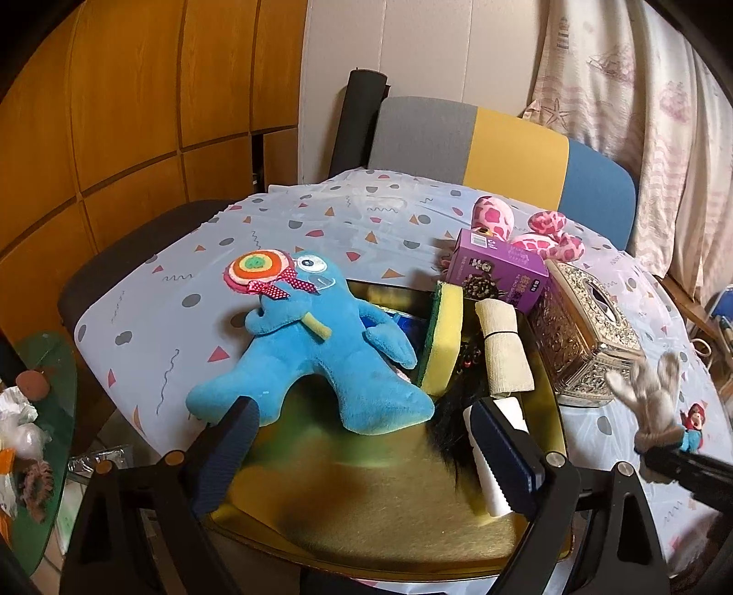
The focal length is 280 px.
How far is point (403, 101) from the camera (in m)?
0.856
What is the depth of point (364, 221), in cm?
55.5
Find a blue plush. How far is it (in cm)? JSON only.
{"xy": [316, 348], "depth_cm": 20.3}
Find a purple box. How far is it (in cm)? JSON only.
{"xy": [500, 270], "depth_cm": 29.6}
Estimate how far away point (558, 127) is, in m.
0.760
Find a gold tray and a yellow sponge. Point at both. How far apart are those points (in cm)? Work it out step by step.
Gold tray: pixel (367, 504), depth ≈ 18.7 cm
Yellow sponge: pixel (442, 339), depth ≈ 23.1 cm
Offset in the image plane ≈ 14.3 cm
Depth offset = 23.1 − 18.7 = 4.4 cm
Total distance = √(offset in the image plane² + depth offset²) = √(14.3² + 4.4²) = 15.0 cm
